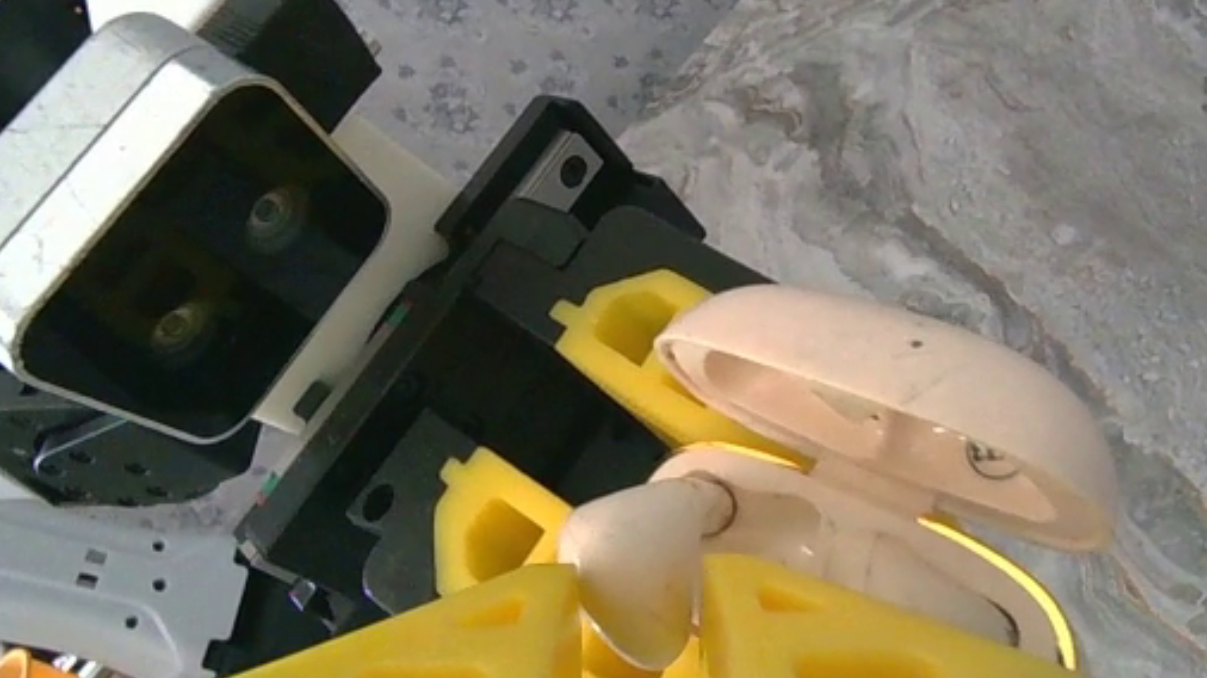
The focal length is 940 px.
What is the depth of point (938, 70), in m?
0.53
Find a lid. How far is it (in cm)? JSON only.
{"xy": [895, 392], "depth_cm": 9.6}
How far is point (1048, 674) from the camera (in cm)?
6.6
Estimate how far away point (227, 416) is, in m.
0.13
